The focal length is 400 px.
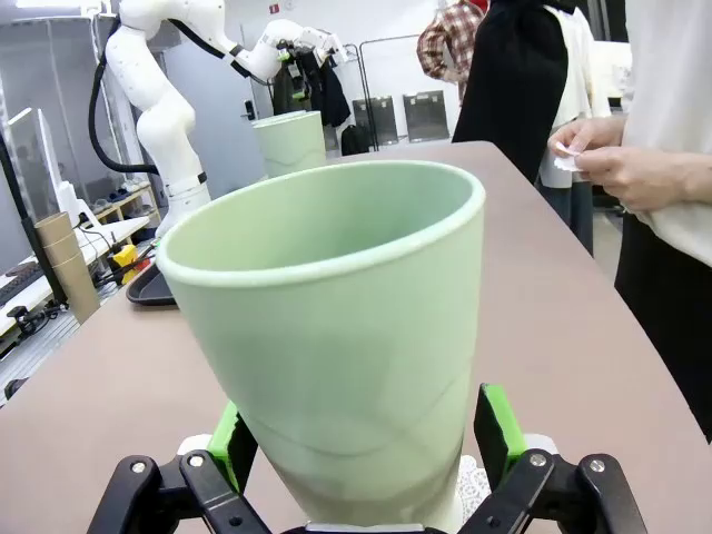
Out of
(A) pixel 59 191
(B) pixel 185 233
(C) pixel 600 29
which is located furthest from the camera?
(C) pixel 600 29

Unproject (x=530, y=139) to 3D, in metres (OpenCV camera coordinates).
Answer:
(0.728, -0.603, 1.535)

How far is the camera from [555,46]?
4.459ft

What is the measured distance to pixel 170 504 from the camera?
0.09 m

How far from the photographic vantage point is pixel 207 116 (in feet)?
12.77

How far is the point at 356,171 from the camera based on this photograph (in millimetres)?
138

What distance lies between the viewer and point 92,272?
0.87m

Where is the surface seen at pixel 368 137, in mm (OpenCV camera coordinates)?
(112, -1573, 4213)

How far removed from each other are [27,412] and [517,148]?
1779 millimetres

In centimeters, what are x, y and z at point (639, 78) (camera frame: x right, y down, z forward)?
(38.6, -28.0, 40.7)

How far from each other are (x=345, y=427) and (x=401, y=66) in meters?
4.32

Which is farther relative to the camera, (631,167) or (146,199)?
(146,199)

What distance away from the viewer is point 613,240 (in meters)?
2.21

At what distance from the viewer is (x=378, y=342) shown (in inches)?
2.88

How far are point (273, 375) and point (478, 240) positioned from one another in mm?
53

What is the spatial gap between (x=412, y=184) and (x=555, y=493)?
0.337ft

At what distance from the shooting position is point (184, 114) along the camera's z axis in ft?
2.83

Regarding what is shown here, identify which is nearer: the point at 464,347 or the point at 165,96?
the point at 464,347

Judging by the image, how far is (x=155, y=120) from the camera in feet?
2.60

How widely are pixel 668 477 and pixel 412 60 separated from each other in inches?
168.44

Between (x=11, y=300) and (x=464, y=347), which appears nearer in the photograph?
(x=464, y=347)

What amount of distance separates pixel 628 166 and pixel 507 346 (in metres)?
0.27

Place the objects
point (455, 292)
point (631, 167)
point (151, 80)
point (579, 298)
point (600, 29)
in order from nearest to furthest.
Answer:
point (455, 292) < point (579, 298) < point (631, 167) < point (151, 80) < point (600, 29)
